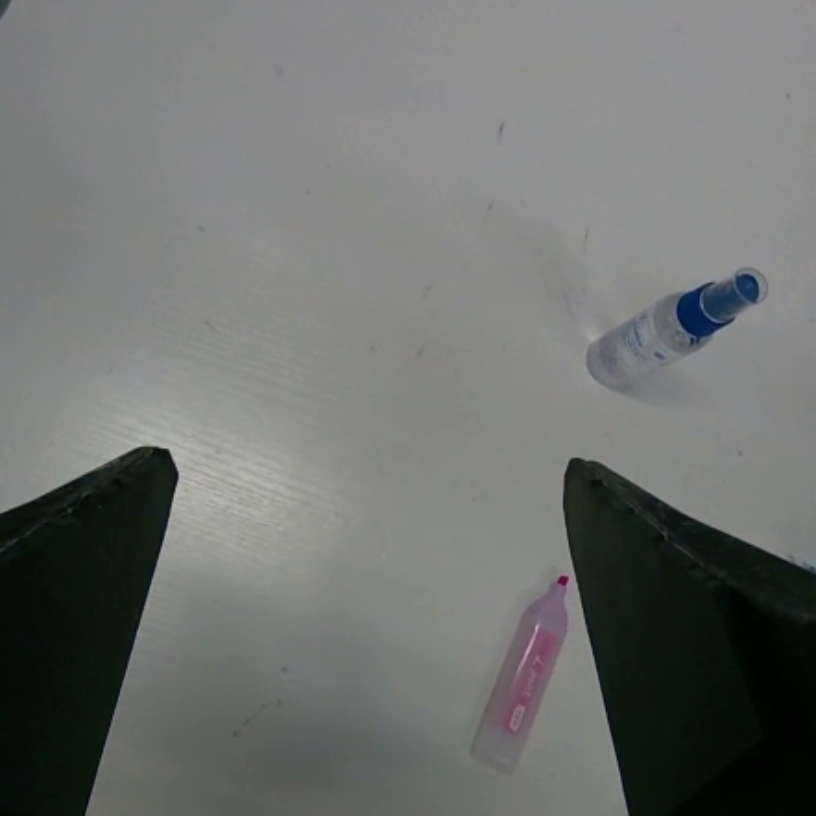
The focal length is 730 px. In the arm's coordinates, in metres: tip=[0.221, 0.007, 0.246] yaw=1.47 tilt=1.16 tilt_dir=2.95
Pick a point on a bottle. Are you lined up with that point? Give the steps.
Bottle: pixel (682, 322)
Spot straight below the gripper: (285, 541)
Gap right in the picture: about 0.176 m
Gap up in the picture: about 0.100 m
Picture right, in the arm's axes = (cos(yaw), sin(yaw)) = (cos(1.47), sin(1.47)) = (0.101, 0.995)
Picture up, in the arm's axes = (-sin(yaw), cos(yaw)) = (-0.995, 0.101)
Move = gap right * picture right + gap up * picture up = 0.176 * (0.101, 0.995) + 0.100 * (-0.995, 0.101) = (-0.082, 0.185) m
Target = tip + move = (0.221, 0.007) + (-0.082, 0.185) = (0.139, 0.192) m
Distance to move = sqrt((-0.082)^2 + 0.185^2) = 0.202 m
Lined up (within 0.02 m)? 0.202 >= 0.02, so no
